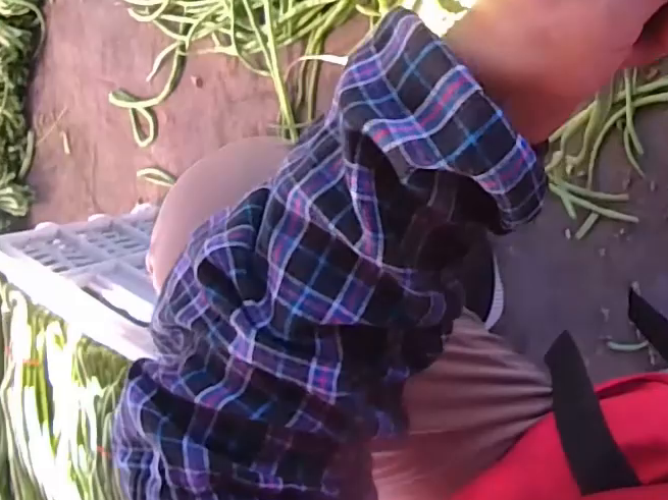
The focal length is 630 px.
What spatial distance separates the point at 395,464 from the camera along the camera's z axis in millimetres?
371

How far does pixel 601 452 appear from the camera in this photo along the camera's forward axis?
335mm

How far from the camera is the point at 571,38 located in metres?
0.16

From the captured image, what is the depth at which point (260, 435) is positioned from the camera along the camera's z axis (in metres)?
0.24

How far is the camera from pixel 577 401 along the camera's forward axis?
39.0 centimetres

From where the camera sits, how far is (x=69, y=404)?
551mm

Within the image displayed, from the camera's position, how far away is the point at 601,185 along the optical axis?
632 millimetres

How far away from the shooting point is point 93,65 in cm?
88.0

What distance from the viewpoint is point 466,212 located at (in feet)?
0.67
